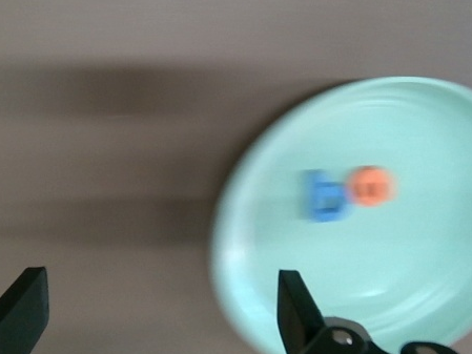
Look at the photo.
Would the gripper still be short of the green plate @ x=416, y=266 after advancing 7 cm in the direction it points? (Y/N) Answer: Y
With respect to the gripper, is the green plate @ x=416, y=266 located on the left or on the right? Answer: right
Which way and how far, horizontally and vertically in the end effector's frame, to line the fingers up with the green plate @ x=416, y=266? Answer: right by 16.1 cm, then down by 4.1 cm
